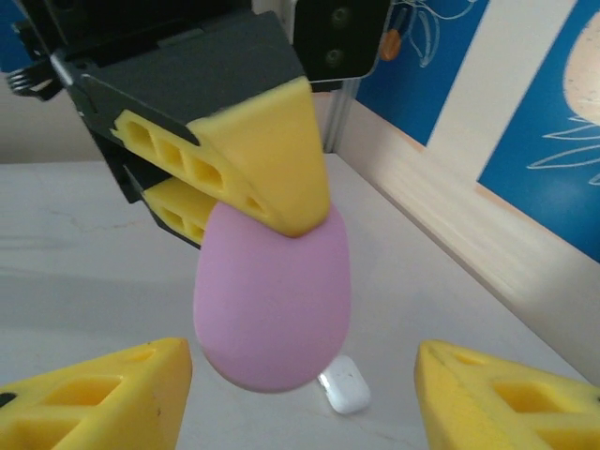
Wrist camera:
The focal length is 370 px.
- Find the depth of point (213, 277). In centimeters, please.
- I'd estimate 9.5 centimeters.
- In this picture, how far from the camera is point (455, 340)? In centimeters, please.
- Its depth is about 48.4 centimeters.
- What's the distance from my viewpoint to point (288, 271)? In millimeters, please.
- Close to 96 millimeters.
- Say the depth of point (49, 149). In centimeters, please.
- Depth: 66.2 centimeters.
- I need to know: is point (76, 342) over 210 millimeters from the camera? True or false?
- True.
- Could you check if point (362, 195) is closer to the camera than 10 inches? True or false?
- False.
